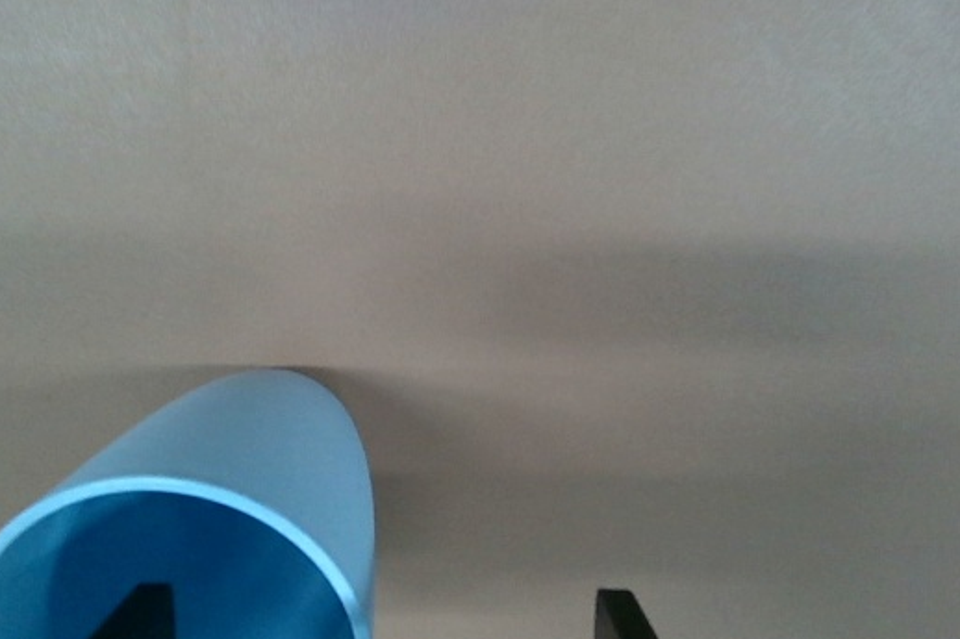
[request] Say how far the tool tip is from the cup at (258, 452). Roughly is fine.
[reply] 5 cm
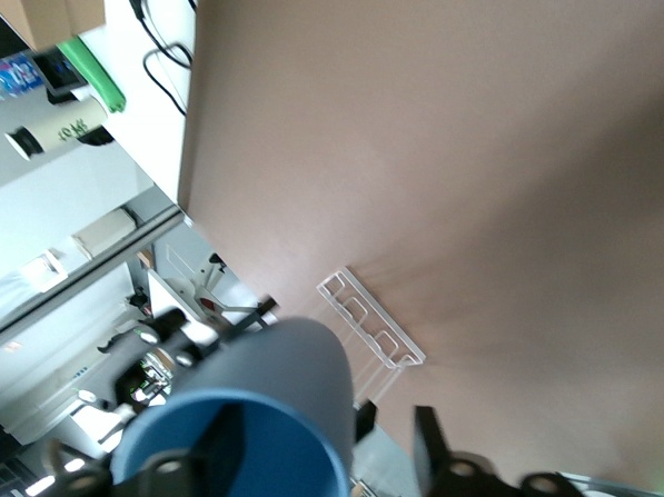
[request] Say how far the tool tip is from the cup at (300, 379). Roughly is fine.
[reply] 3 cm
